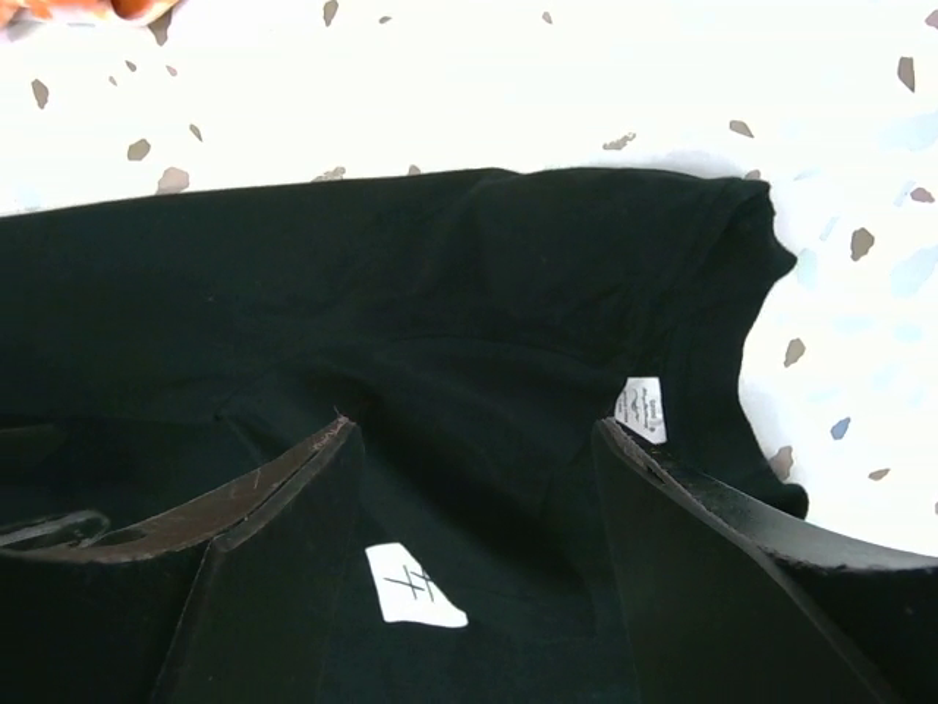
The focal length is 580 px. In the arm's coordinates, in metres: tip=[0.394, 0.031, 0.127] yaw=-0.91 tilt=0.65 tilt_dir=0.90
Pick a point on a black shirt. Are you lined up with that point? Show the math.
Black shirt: at (440, 279)
Going straight down, the gripper lands at: (522, 341)
Gap right in the picture ≈ -0.036 m
Gap up in the picture ≈ 0.027 m
Picture right, in the arm's axes = (cos(yaw), sin(yaw)) = (cos(-0.91), sin(-0.91)) = (0.614, -0.790)
Picture up, in the arm's axes = (-sin(yaw), cos(yaw)) = (0.790, 0.614)
Move = gap right · picture right + gap up · picture up = -0.036 · (0.614, -0.790) + 0.027 · (0.790, 0.614) = (-0.001, 0.045) m
New position = tip + move = (0.394, 0.031) + (-0.001, 0.045) = (0.393, 0.076) m
Length of the move = √((-0.001)² + 0.045²) = 0.045 m
Lined up (within 0.02 m)? 0.045 ≥ 0.02, so no
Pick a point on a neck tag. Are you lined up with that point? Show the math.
Neck tag: at (639, 409)
Going straight down, the gripper lands at: (522, 341)
Gap right in the picture ≈ 0.052 m
Gap up in the picture ≈ -0.028 m
Picture right, in the arm's axes = (cos(yaw), sin(yaw)) = (cos(-0.91), sin(-0.91)) = (0.614, -0.790)
Picture up, in the arm's axes = (-sin(yaw), cos(yaw)) = (0.790, 0.614)
Move = gap right · picture right + gap up · picture up = 0.052 · (0.614, -0.790) + (-0.028) · (0.790, 0.614) = (0.010, -0.058) m
New position = tip + move = (0.394, 0.031) + (0.010, -0.058) = (0.404, -0.027) m
Length of the move = √(0.010² + (-0.058)²) = 0.059 m
Lined up (within 0.02 m)? 0.059 ≥ 0.02, so no
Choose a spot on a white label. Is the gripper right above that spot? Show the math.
White label: at (415, 587)
Going straight down, the gripper lands at: (522, 341)
Gap right in the picture ≈ -0.055 m
Gap up in the picture ≈ -0.137 m
Picture right, in the arm's axes = (cos(yaw), sin(yaw)) = (cos(-0.91), sin(-0.91)) = (0.614, -0.790)
Picture up, in the arm's axes = (-sin(yaw), cos(yaw)) = (0.790, 0.614)
Move = gap right · picture right + gap up · picture up = -0.055 · (0.614, -0.790) + (-0.137) · (0.790, 0.614) = (-0.142, -0.041) m
New position = tip + move = (0.394, 0.031) + (-0.142, -0.041) = (0.252, -0.010) m
Length of the move = √((-0.142)² + (-0.041)²) = 0.148 m
Lined up (within 0.02 m)? 0.148 ≥ 0.02, so no
